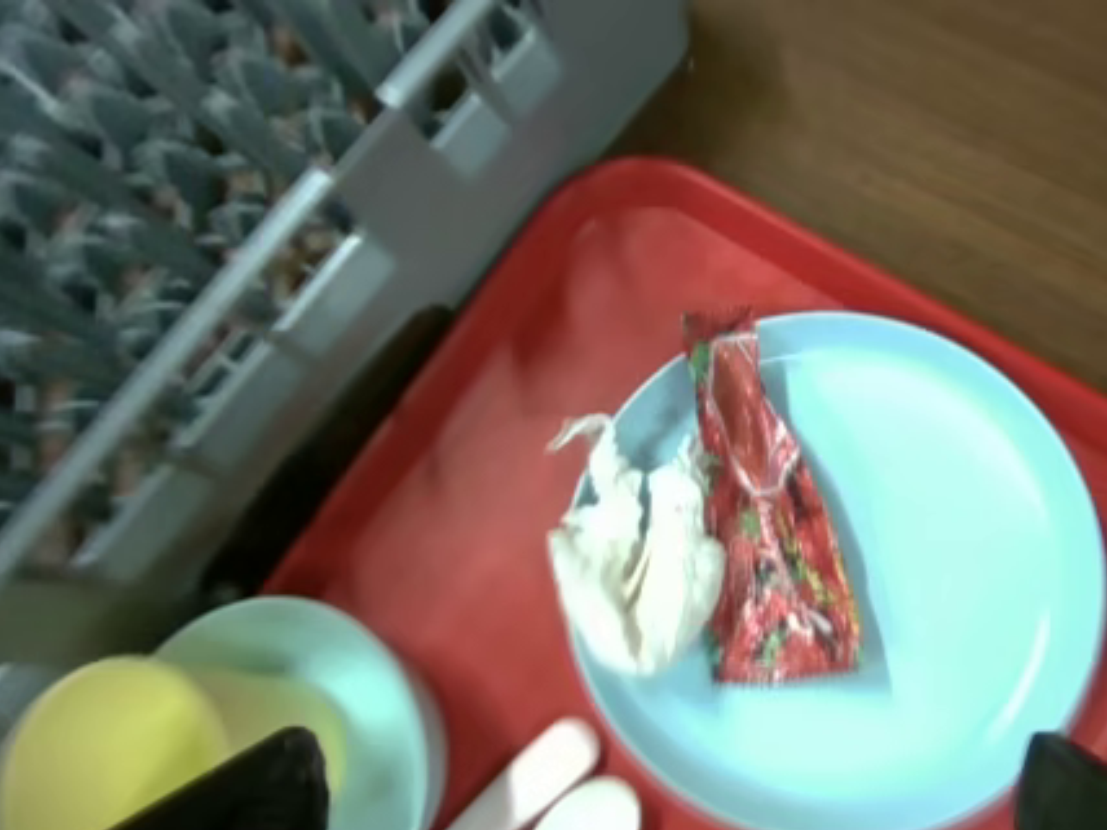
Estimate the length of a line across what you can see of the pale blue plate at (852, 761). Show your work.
True size: about 17.9 cm
Opposite edges: (733, 827), (1002, 378)
Size in the image = sqrt((1002 - 733)^2 + (827 - 378)^2) = 523 px
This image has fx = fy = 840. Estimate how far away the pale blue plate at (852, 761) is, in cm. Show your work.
Distance from the camera = focal length * true size / size in the image = 840 * 17.9 / 523 = 28.7 cm
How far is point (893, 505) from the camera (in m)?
0.305
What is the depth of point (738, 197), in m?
0.328
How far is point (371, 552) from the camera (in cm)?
33.7
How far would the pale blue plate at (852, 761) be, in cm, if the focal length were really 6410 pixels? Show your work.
Distance from the camera = focal length * true size / size in the image = 6410 * 17.9 / 523 = 219.4 cm
